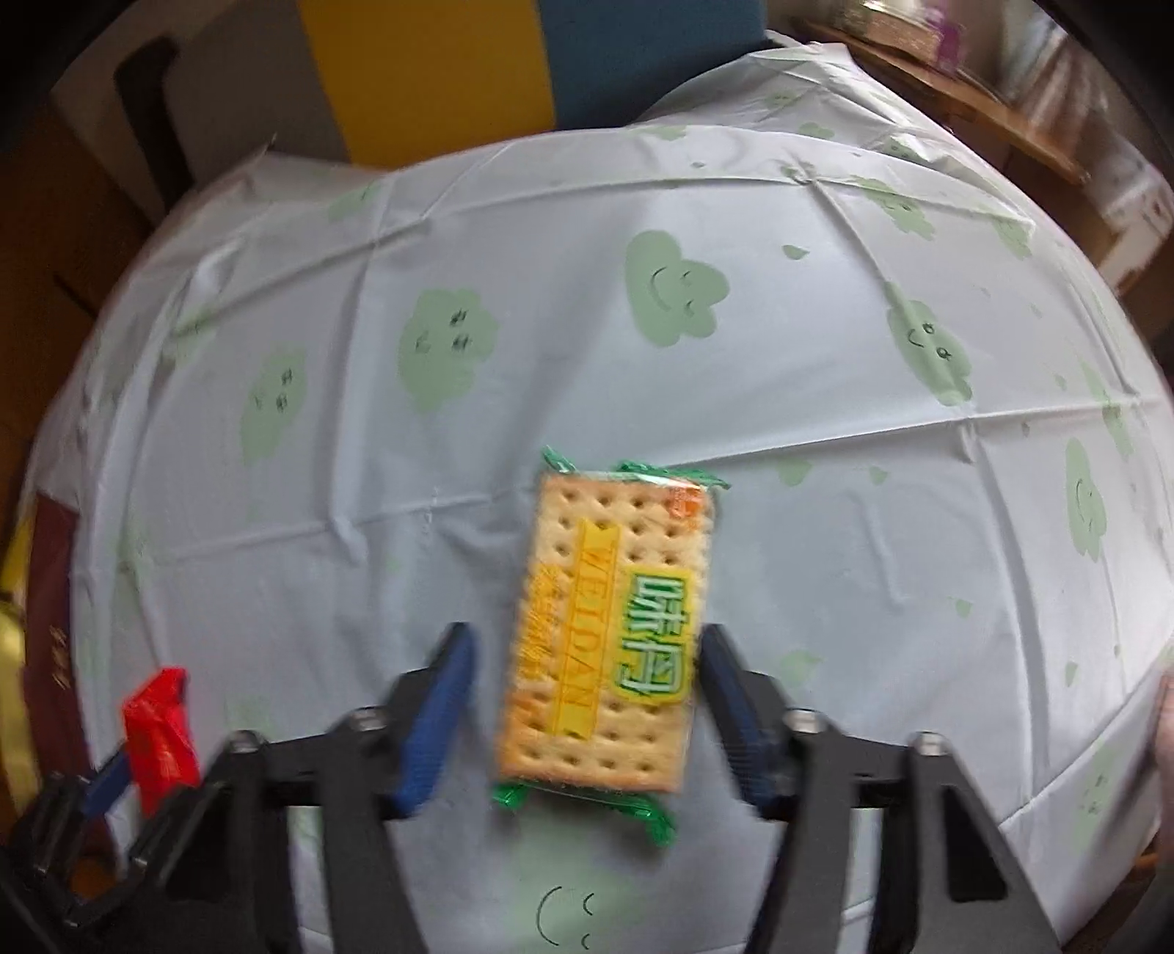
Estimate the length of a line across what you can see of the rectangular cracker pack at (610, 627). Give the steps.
True span ≈ 4.7 cm
Edge pixels: (518, 614), (696, 640)
Apparent span = √((696 - 518)² + (640 - 614)²) = 180 px
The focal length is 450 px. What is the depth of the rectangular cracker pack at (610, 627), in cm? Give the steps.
Depth = focal length × true span / apparent span = 450 × 4.7 / 180 = 11.8 cm
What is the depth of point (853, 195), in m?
0.185
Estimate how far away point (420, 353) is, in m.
0.171
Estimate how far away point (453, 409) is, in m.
0.160
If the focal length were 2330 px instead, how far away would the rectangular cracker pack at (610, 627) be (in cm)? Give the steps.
Depth = focal length × true span / apparent span = 2330 × 4.7 / 180 = 60.8 cm
